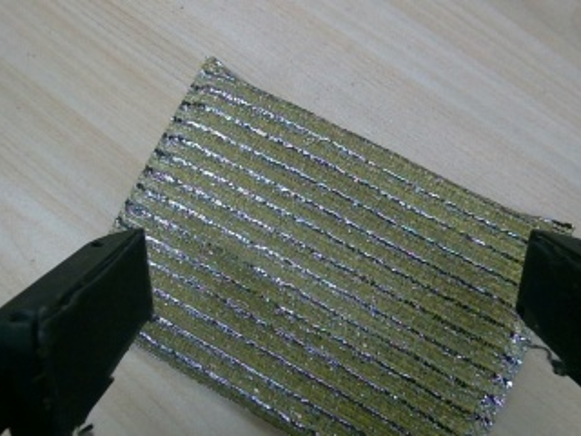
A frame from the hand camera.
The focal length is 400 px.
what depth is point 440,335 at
Close to 4.8 inches.
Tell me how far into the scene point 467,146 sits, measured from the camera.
The depth is 5.3 inches.
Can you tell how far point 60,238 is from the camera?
I'd estimate 5.4 inches.
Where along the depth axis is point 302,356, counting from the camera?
The camera is 4.9 inches from point 302,356.
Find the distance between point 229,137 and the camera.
Somewhere near 5.5 inches.
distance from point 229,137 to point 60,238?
That's roughly 2.7 inches.
